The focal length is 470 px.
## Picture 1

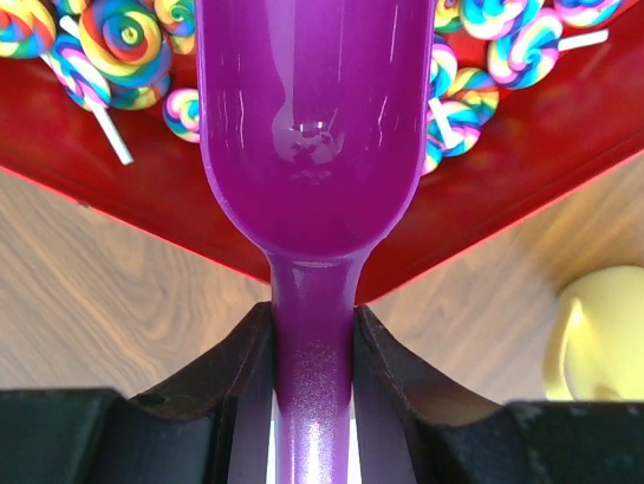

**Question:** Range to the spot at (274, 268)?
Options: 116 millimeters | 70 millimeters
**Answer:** 116 millimeters

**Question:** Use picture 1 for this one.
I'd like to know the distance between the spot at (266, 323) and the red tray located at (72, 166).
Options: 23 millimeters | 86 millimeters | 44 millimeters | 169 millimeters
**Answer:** 86 millimeters

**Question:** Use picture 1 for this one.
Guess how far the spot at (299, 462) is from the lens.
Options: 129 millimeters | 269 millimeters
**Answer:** 129 millimeters

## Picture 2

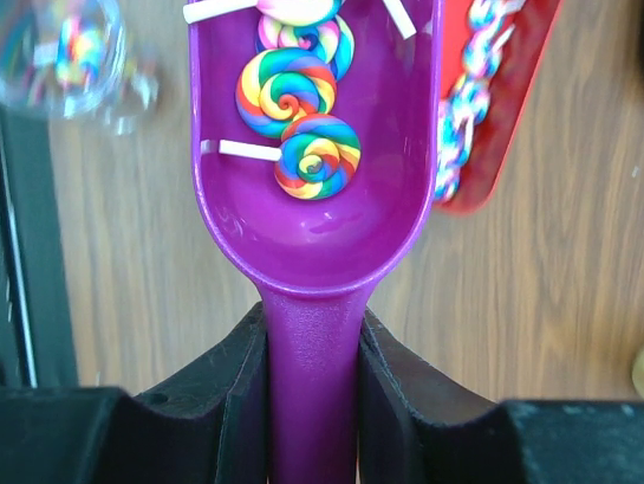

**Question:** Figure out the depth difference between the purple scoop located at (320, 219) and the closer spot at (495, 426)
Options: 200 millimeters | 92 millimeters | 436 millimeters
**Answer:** 92 millimeters

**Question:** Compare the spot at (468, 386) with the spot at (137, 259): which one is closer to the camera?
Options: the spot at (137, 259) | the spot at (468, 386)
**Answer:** the spot at (137, 259)

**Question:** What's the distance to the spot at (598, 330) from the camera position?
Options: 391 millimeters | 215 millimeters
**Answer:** 391 millimeters

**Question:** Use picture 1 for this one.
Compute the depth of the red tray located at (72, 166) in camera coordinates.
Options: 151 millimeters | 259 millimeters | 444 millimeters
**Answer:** 151 millimeters

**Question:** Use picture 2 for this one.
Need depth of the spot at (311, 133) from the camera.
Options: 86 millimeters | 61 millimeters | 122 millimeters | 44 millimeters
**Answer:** 122 millimeters

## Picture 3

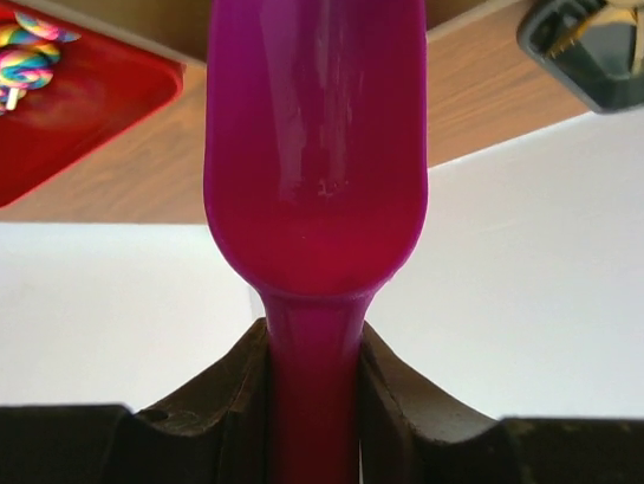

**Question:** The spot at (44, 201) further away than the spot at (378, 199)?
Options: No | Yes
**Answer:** Yes

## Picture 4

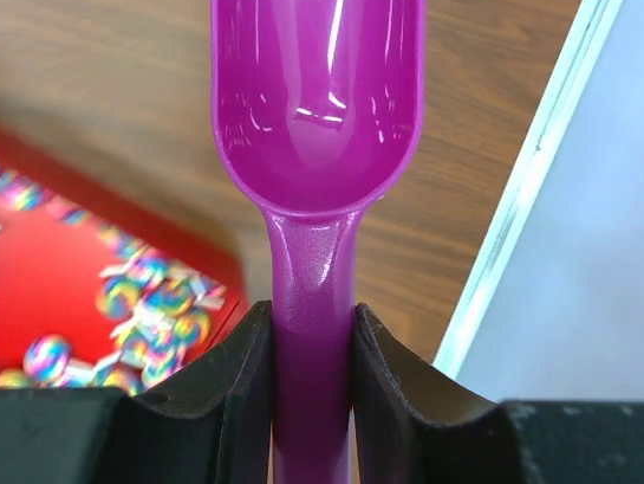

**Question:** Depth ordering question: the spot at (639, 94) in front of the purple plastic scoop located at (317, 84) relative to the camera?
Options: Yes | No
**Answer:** No

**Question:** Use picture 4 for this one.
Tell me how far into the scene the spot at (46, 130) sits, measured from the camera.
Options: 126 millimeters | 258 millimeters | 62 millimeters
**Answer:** 258 millimeters

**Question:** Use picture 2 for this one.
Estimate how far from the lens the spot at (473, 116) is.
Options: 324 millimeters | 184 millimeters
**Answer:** 324 millimeters

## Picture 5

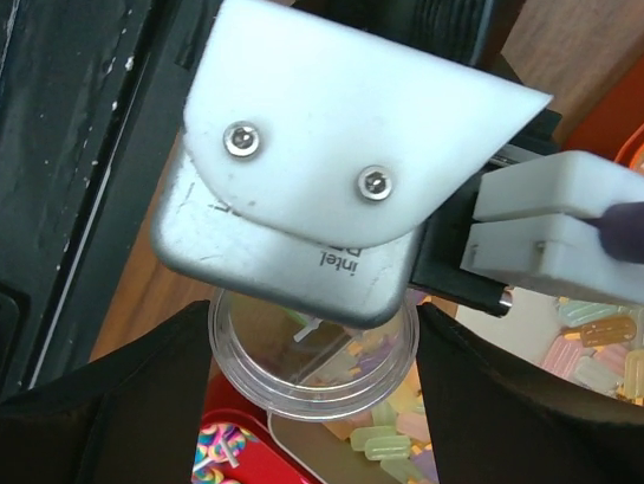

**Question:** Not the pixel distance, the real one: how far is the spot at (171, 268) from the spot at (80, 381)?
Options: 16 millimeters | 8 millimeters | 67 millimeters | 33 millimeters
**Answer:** 33 millimeters

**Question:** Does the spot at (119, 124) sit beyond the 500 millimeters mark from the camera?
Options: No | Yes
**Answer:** No

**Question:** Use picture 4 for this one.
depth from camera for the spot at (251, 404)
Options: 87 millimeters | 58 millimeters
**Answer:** 87 millimeters

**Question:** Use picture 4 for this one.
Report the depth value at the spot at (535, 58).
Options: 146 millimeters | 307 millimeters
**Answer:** 307 millimeters

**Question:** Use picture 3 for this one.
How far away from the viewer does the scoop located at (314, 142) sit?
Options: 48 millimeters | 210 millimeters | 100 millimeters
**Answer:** 100 millimeters

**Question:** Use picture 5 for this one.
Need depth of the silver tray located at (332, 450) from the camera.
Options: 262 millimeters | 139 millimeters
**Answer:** 262 millimeters

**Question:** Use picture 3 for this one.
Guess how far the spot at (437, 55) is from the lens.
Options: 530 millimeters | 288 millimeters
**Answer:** 288 millimeters

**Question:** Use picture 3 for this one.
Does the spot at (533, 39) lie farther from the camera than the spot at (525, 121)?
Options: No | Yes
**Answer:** No

